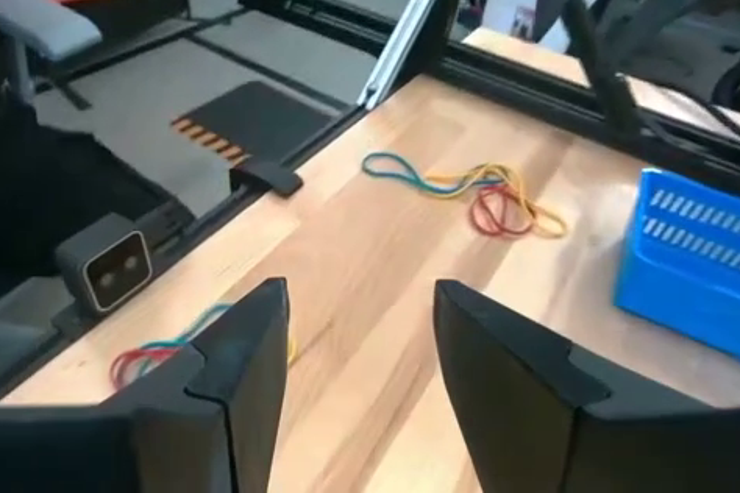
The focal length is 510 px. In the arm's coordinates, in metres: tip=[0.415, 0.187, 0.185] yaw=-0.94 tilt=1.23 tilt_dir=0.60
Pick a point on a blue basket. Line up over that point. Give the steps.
Blue basket: at (736, 245)
Spot straight below the gripper: below the image
Gap right in the image ≈ 0.325 m
Gap up in the image ≈ 0.205 m
Image right, in the arm's axes = (cos(yaw), sin(yaw)) = (cos(-0.94), sin(-0.94)) = (0.590, -0.808)
Image up, in the arm's axes = (-sin(yaw), cos(yaw)) = (0.808, 0.590)
Move = gap right · image right + gap up · image up = 0.325 · (0.590, -0.808) + 0.205 · (0.808, 0.590) = (0.357, -0.142) m
Target = tip + move = (0.415, 0.187) + (0.357, -0.142) = (0.772, 0.045) m
Distance to move = √(0.357² + (-0.142)²) = 0.384 m
Lined up before the move (within 0.02 m)? 0.384 ≥ 0.02, so no
